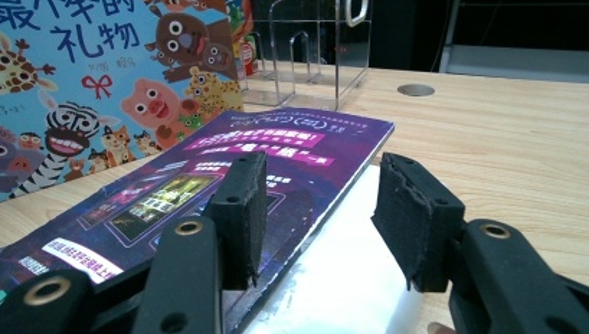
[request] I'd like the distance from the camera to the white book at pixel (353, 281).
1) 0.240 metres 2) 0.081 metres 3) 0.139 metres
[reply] 3) 0.139 metres
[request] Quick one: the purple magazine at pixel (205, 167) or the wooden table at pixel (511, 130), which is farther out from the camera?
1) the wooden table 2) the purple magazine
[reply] 1) the wooden table
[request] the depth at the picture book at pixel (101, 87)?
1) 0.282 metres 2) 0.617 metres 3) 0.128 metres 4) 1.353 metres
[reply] 1) 0.282 metres
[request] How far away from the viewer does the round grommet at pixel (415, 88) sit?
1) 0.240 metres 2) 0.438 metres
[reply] 2) 0.438 metres
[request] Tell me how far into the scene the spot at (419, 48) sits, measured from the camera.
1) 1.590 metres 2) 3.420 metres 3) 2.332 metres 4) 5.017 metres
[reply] 1) 1.590 metres
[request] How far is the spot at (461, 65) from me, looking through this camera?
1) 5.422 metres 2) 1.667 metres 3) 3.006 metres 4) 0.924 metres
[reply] 2) 1.667 metres
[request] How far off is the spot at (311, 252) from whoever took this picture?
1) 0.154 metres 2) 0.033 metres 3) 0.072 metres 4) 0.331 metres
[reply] 1) 0.154 metres
